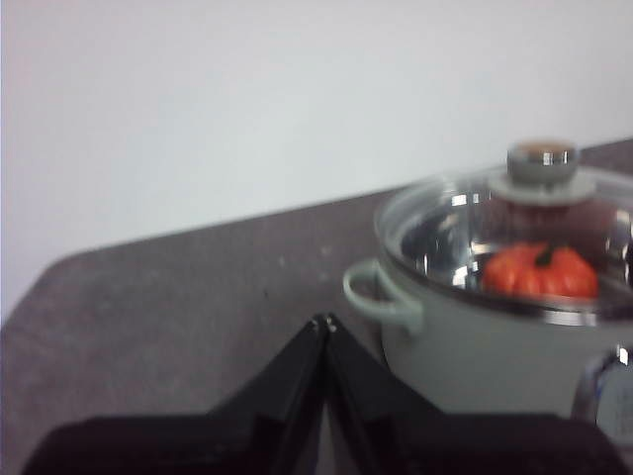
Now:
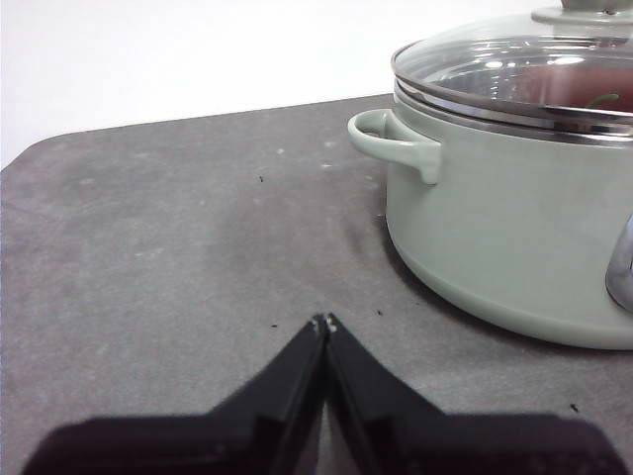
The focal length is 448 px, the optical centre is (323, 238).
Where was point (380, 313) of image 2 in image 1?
hidden
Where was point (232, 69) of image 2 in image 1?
[233, 182]
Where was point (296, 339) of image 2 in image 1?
on the gripper
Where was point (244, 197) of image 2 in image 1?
[252, 316]
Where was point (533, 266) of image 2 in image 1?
hidden
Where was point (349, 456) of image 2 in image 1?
on the gripper
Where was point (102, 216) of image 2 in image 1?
[122, 345]
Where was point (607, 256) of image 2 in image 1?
[569, 406]
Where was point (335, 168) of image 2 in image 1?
[333, 279]
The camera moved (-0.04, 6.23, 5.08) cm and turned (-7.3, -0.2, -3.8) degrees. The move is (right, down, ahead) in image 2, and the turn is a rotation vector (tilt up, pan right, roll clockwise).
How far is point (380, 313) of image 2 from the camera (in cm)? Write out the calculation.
Match in image 1: hidden, so can't triangulate
Depth by eye ≈ 31.0 cm
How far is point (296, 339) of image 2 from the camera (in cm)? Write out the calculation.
Match in image 1: it moves with the camera, so can't triangulate
Depth by eye ≈ 11.2 cm
